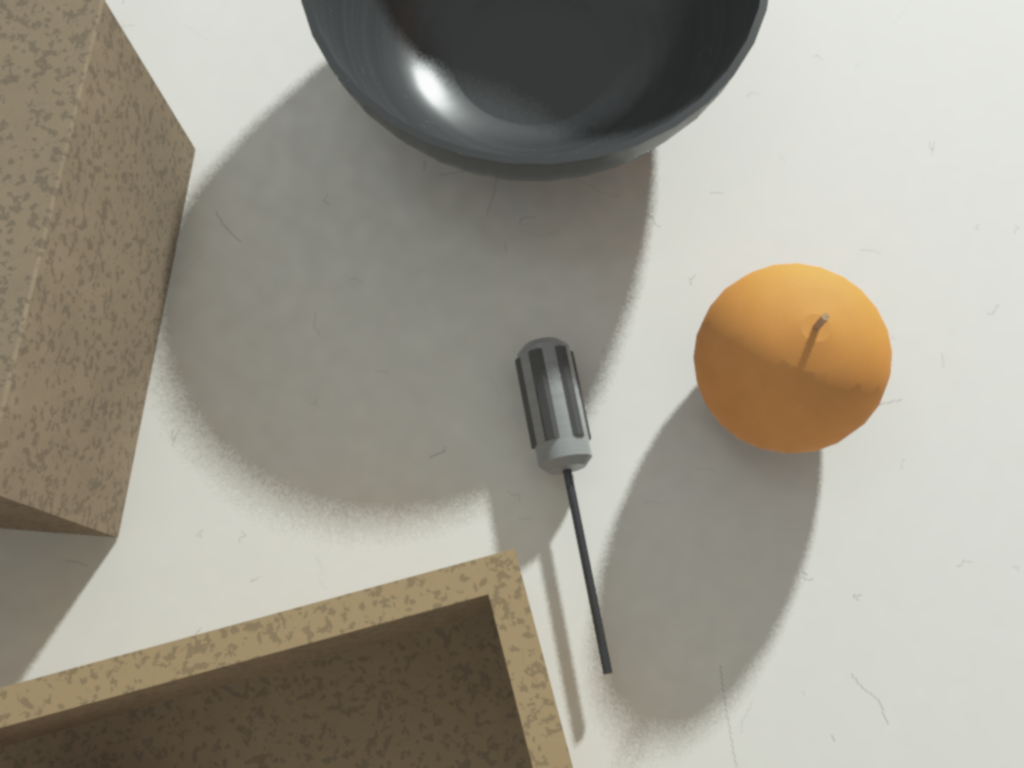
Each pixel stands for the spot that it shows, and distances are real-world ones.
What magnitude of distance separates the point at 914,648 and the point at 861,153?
0.661 ft

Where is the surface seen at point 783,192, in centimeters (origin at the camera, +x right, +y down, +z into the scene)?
(11.3, -8.0, 39.6)

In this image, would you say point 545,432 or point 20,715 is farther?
point 545,432

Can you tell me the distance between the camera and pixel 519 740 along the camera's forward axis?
1.085ft

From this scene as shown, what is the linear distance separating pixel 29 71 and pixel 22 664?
20.6 centimetres

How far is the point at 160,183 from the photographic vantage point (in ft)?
1.21

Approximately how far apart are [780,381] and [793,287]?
33mm

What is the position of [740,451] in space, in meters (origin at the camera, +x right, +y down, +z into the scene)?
(0.087, 0.026, 0.364)

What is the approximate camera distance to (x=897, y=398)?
0.37m

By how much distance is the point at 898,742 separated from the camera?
1.091ft

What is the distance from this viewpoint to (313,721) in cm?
33.3

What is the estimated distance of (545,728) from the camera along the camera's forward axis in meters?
0.26

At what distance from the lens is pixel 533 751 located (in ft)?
0.86

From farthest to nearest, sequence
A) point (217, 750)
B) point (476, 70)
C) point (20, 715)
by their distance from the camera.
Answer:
1. point (476, 70)
2. point (217, 750)
3. point (20, 715)

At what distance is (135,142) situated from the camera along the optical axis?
0.34 m

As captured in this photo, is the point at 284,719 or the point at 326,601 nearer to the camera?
the point at 326,601

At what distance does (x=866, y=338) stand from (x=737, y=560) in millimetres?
95

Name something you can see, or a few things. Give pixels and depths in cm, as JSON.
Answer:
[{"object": "screwdriver", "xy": [560, 439], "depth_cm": 34.4}]
